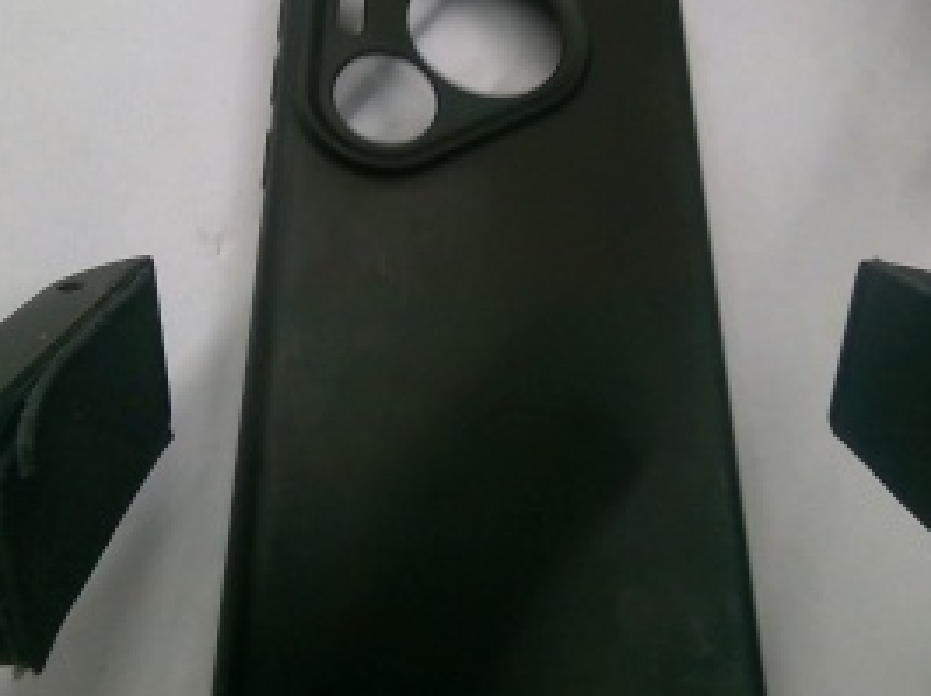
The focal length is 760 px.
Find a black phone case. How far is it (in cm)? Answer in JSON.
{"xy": [488, 533], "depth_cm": 10.8}
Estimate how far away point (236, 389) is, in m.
0.119
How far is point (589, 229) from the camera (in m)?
0.128
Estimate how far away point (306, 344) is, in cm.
11.3
